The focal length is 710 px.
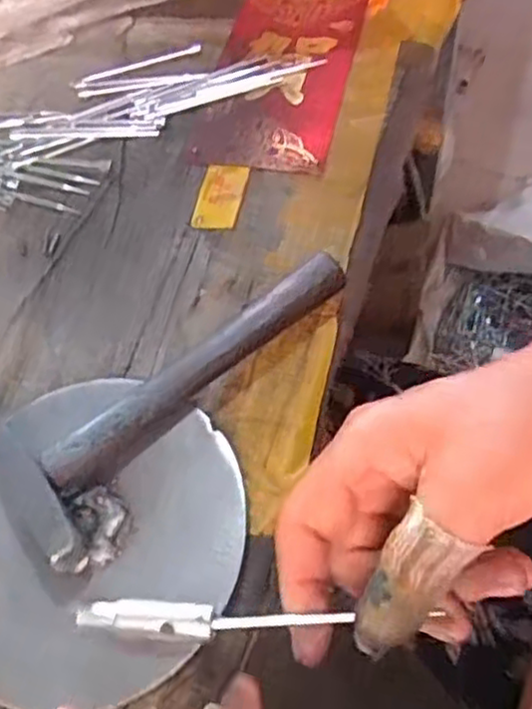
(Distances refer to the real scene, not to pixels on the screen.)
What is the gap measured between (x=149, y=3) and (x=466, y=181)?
32.81 inches

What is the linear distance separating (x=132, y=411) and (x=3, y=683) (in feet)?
0.35

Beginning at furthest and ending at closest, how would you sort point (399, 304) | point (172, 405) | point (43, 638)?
point (399, 304) > point (172, 405) > point (43, 638)

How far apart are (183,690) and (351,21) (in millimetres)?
394

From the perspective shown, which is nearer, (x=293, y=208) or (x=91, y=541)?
(x=91, y=541)

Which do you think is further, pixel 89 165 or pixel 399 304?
pixel 399 304

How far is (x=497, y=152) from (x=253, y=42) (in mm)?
972

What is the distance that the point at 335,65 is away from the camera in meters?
0.42

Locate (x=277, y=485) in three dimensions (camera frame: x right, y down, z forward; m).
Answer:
(0.005, 0.053, 0.303)

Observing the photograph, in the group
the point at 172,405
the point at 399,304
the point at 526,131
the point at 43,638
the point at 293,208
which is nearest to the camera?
the point at 43,638

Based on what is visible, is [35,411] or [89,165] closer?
[35,411]

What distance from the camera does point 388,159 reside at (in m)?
0.40

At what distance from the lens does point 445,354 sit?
960 millimetres

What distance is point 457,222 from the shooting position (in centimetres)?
102.6

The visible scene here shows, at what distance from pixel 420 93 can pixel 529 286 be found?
66.4cm

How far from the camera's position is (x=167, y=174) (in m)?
0.40

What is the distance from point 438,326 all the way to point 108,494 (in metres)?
0.74

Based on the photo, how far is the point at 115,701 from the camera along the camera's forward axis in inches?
10.48

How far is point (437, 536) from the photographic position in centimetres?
24.4

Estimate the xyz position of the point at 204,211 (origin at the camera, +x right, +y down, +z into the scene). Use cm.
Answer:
(-3.4, -7.8, 38.1)

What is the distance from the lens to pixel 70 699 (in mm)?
266

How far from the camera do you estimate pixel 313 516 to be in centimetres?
27.1

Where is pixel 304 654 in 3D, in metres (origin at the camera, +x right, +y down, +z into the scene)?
(0.013, 0.105, 0.267)
